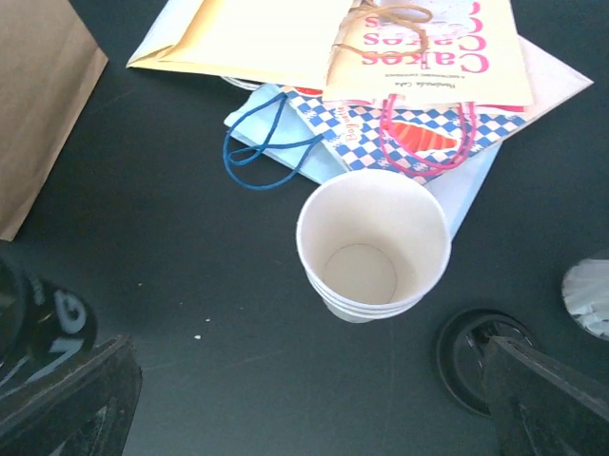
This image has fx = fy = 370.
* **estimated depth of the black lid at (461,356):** 29 cm
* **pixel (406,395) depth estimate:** 31 cm
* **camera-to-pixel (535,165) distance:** 39 cm
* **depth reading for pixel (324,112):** 39 cm
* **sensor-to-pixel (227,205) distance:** 39 cm
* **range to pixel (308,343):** 33 cm
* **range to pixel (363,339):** 33 cm
